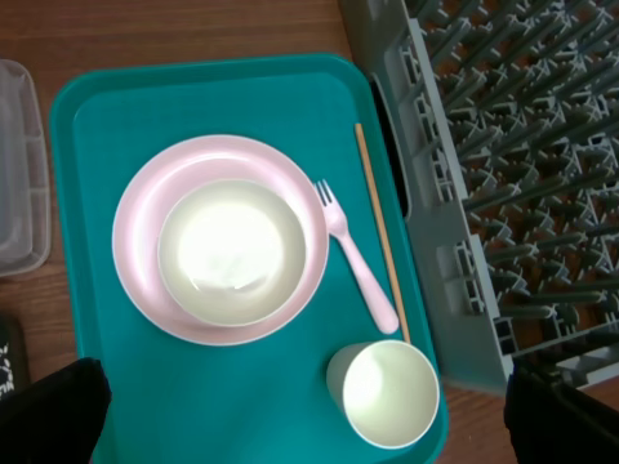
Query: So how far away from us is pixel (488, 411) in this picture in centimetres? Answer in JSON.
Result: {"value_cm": 41.5}
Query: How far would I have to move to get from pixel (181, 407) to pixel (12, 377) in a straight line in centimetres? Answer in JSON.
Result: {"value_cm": 13.4}
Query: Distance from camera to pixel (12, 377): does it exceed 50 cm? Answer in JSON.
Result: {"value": false}
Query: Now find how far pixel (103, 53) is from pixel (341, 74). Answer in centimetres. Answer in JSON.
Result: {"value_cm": 23.1}
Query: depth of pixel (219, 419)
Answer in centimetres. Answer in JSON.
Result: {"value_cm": 35.9}
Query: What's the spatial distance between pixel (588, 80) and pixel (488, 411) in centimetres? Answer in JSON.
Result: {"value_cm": 36.4}
